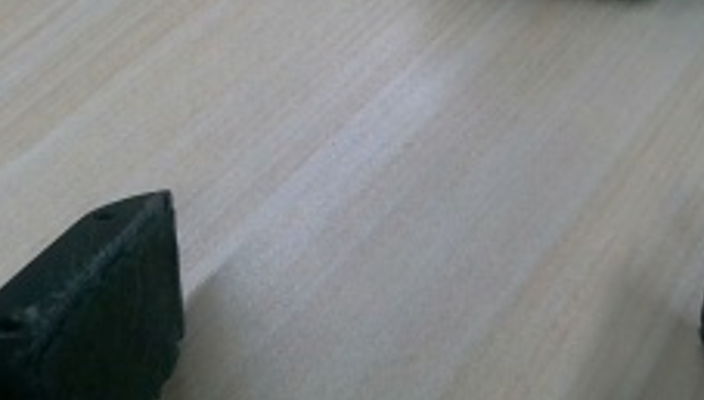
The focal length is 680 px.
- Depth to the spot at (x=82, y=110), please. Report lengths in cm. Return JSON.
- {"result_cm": 12.5}
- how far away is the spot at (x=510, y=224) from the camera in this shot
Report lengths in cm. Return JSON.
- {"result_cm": 11.1}
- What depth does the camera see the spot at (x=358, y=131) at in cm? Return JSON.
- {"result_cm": 12.1}
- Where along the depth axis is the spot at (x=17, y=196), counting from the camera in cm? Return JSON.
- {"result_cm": 11.7}
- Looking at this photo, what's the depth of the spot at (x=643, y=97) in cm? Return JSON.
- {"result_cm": 12.2}
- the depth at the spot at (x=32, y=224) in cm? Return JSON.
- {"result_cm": 11.5}
